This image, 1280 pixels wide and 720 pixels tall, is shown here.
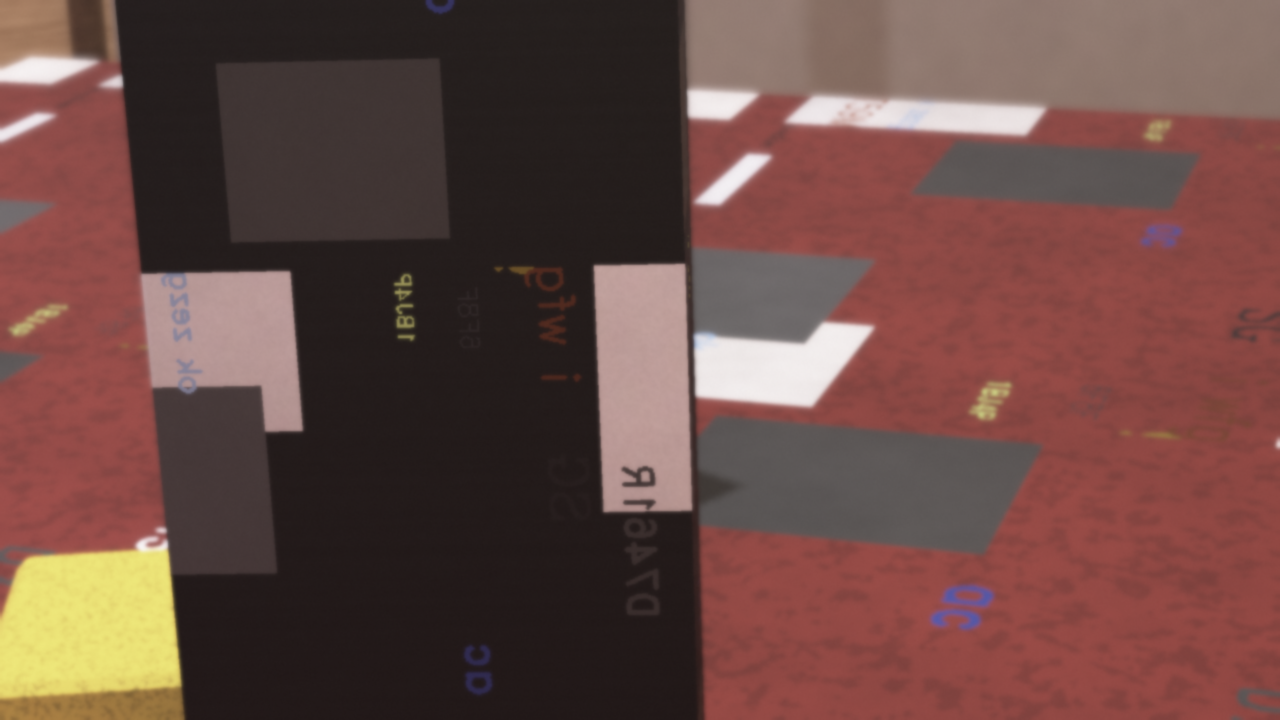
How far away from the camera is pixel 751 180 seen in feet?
3.112

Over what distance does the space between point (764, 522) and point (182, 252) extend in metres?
0.264

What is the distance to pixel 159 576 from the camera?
55.7cm

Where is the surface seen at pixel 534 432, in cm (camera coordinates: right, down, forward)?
(-1.7, 1.1, 42.7)

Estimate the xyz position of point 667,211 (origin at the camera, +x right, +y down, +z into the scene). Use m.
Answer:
(0.004, -0.023, 0.414)

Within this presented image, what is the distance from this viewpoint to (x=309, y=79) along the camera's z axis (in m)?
0.409

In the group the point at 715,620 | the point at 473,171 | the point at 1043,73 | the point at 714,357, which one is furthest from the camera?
the point at 1043,73

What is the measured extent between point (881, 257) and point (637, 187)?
1.482ft

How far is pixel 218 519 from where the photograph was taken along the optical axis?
0.434m

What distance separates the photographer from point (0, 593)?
2.071 feet

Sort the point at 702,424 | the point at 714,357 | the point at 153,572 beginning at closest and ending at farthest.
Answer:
the point at 153,572, the point at 702,424, the point at 714,357

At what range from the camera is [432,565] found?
0.435m

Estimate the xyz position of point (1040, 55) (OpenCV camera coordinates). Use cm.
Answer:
(63.7, -48.5, 429.0)

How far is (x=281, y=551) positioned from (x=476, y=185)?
0.070 metres

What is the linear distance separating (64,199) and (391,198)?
22.23 inches

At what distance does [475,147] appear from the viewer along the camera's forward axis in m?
0.412

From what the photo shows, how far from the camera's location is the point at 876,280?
0.836m

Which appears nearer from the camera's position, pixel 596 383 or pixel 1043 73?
pixel 596 383

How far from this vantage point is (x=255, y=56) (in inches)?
16.08

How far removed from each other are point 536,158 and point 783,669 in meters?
0.200

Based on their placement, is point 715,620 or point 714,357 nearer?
point 715,620

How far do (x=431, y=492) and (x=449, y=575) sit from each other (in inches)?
0.58
